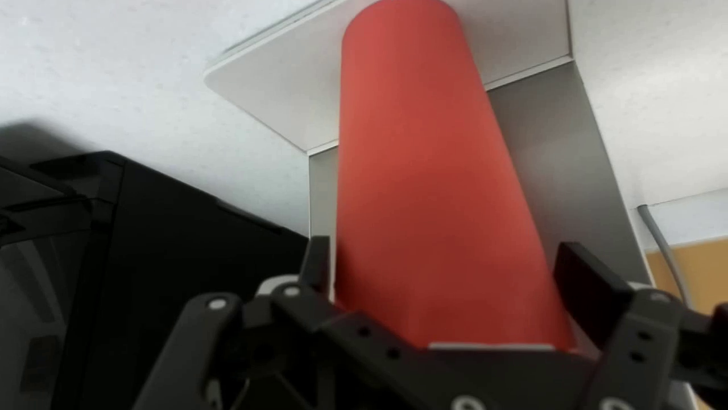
> Of the surface at <406, 379> and the surface at <45, 310>, which is a longer way from the camera?
(A) the surface at <406, 379> (B) the surface at <45, 310>
B
> What's the z-distance of the surface at <546, 165> from the camera?
(A) 0.100 m (B) 0.216 m (C) 0.046 m
B
> Which sits closer to the camera, the surface at <704, 128> or the surface at <368, 180>, in this frame?
(A) the surface at <368, 180> (B) the surface at <704, 128>
A
> Compute the norm of the vector from the surface at <546, 165> to the surface at <45, 310>.
(A) 0.323 m (B) 0.636 m
A
> From the camera's point of view, is the surface at <65, 85> or the surface at <385, 150> farther away?
(A) the surface at <65, 85> (B) the surface at <385, 150>
A
> how far apart the surface at <368, 180> and the surface at <406, 379>
(A) 0.047 m (B) 0.082 m (C) 0.251 m (D) 0.144 m
B
